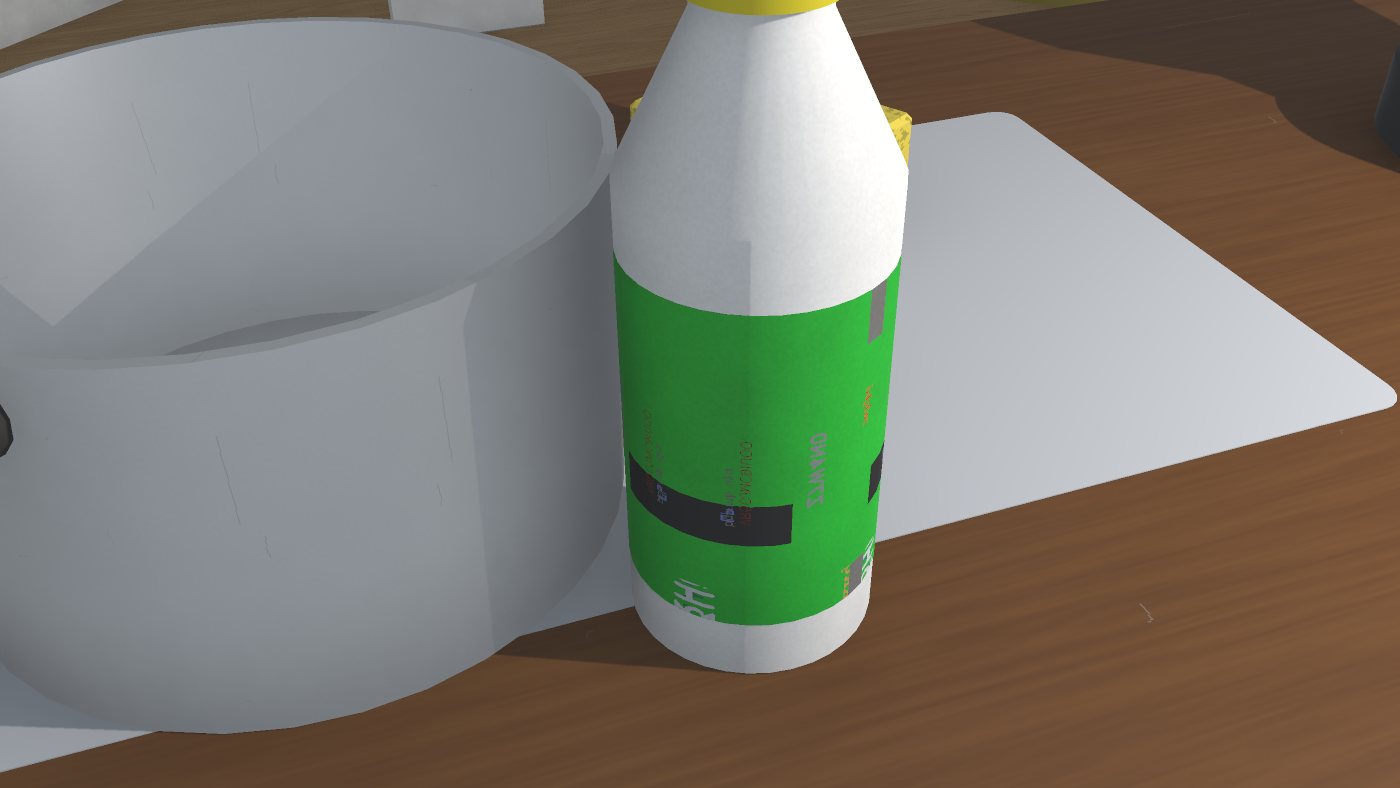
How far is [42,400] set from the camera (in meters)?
0.220

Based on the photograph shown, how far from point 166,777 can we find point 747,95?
0.591ft

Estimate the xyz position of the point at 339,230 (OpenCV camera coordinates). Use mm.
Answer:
(-108, -49, 386)

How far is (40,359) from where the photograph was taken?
0.717 ft

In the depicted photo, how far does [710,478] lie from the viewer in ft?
0.837

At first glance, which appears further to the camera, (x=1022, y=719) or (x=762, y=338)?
(x=1022, y=719)

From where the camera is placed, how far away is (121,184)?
0.354 meters

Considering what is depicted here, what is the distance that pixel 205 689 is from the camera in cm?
26.5

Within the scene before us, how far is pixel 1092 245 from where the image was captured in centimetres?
44.0

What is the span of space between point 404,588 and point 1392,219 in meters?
0.371

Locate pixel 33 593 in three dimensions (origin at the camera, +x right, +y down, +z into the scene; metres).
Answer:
(-0.131, 0.039, 0.255)

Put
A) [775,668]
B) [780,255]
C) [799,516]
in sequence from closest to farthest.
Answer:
1. [780,255]
2. [799,516]
3. [775,668]

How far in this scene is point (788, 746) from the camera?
270 millimetres

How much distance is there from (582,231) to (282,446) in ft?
0.240

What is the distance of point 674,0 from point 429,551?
3008 millimetres

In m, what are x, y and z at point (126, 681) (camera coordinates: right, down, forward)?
(-0.118, 0.059, 0.265)

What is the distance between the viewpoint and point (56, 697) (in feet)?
0.916

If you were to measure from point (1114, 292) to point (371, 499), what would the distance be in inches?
10.35

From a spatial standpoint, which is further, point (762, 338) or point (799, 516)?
point (799, 516)

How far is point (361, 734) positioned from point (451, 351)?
90mm

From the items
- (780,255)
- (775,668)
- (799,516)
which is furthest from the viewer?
(775,668)

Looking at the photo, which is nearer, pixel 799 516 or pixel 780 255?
pixel 780 255

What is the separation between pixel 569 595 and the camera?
306mm
